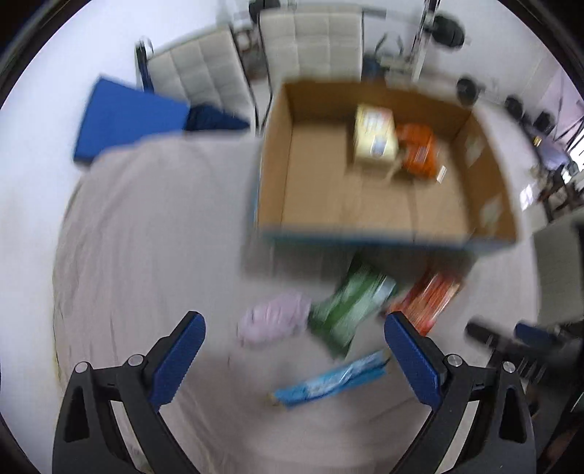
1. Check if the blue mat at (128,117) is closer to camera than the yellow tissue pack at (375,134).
no
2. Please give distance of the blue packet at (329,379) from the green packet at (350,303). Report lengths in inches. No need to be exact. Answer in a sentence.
Measured in 3D, the distance from the blue packet at (329,379) to the green packet at (350,303) is 4 in.
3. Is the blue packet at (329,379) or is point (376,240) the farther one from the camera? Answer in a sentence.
Comparing point (376,240) and the blue packet at (329,379), the more distant object is the blue packet at (329,379).
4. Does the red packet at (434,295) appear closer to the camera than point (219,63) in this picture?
yes
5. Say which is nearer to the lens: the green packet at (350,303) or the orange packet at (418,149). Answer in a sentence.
Between the green packet at (350,303) and the orange packet at (418,149), the one closer to the camera is the green packet.
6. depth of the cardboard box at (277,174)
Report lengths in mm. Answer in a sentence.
From where the picture was taken, the cardboard box at (277,174) is about 282 mm away.
